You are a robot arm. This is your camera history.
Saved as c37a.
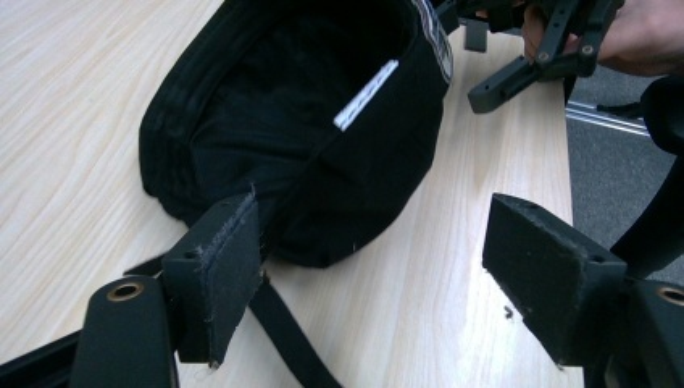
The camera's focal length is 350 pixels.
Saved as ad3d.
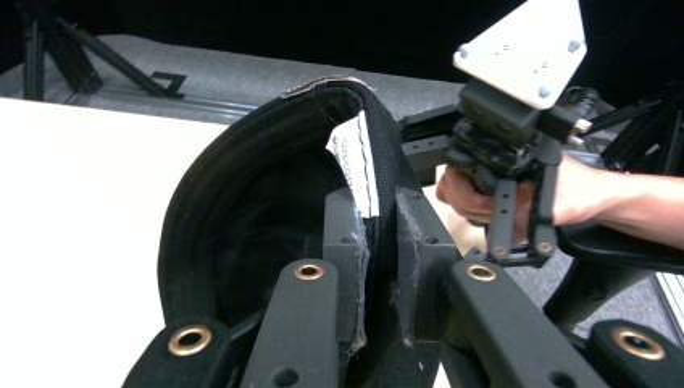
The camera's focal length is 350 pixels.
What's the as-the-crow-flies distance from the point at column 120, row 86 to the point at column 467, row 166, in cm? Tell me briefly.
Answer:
Roughly 142 cm.
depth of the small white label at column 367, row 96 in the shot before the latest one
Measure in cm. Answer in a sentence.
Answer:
I'd estimate 14 cm.
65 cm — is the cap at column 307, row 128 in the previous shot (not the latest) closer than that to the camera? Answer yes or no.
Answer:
Yes.
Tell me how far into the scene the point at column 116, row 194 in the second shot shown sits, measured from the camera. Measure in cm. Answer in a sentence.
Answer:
I'd estimate 35 cm.
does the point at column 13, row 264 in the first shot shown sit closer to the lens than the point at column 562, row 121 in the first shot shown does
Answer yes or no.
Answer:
Yes.
